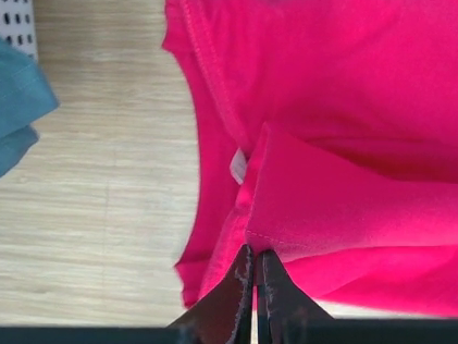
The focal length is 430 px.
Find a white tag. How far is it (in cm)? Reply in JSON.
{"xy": [238, 166], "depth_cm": 26.2}
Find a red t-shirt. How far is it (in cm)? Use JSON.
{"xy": [422, 130], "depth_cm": 25.2}
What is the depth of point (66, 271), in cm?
32.1
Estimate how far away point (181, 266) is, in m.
0.298
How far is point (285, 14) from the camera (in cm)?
23.4
